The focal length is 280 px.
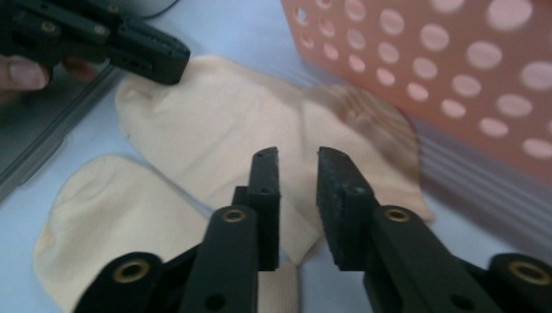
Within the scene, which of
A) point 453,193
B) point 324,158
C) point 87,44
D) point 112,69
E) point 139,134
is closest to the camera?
point 324,158

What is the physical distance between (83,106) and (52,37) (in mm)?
74

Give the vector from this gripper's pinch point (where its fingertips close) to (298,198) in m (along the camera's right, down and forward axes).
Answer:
(0.001, 0.011, 0.007)

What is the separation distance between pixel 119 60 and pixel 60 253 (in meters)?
0.112

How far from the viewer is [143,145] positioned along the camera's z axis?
0.570 ft

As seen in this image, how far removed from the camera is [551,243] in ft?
0.346

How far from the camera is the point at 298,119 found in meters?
0.153

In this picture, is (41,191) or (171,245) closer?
(171,245)

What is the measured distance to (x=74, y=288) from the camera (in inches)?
5.77

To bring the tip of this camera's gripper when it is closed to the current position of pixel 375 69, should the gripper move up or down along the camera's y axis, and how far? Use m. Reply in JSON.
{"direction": "up", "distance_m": 0.045}

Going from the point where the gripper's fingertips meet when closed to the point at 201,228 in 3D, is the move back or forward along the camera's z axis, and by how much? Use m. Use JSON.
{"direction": "forward", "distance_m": 0.024}

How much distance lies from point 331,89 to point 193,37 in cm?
11.4

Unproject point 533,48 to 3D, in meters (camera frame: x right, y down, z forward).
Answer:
(0.066, -0.028, 0.072)

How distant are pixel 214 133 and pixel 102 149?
0.258ft

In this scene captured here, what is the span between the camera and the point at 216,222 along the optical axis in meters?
0.068

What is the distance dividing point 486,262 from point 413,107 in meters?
0.069

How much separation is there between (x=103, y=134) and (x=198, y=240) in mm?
110

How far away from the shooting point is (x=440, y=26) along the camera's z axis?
85 millimetres

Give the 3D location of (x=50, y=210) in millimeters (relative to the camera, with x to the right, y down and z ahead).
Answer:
(-139, 34, 173)

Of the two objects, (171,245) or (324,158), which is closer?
(324,158)

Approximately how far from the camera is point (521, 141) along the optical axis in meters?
0.101

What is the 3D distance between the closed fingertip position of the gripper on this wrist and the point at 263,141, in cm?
4.7

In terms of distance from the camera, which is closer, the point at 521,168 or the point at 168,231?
the point at 521,168

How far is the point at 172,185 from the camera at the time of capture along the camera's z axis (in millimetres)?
158

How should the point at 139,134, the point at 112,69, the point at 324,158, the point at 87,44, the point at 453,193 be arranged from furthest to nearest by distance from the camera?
the point at 112,69 > the point at 139,134 > the point at 87,44 > the point at 453,193 > the point at 324,158

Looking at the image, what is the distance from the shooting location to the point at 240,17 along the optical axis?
0.198 meters

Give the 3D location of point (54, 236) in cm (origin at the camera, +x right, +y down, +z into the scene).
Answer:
(-12.3, 4.5, 15.6)
